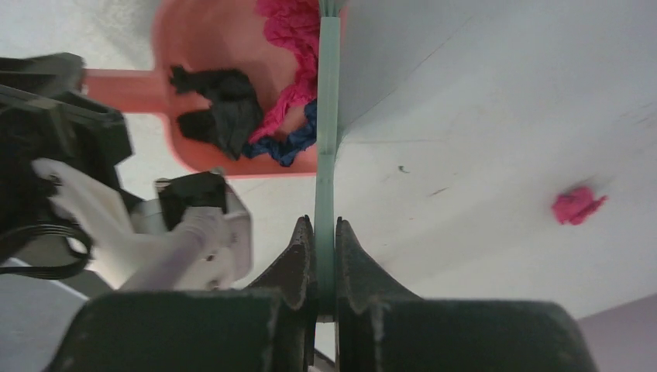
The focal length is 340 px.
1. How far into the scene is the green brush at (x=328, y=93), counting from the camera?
It's about 126 millimeters away.
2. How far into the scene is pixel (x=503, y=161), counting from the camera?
It's about 310 millimeters away.
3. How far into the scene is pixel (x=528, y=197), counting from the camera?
It's about 334 millimeters away.
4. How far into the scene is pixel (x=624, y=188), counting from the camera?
It's about 330 millimeters away.
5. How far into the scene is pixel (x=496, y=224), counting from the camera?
It's about 355 millimeters away.
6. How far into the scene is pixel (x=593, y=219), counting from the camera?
It's about 353 millimeters away.
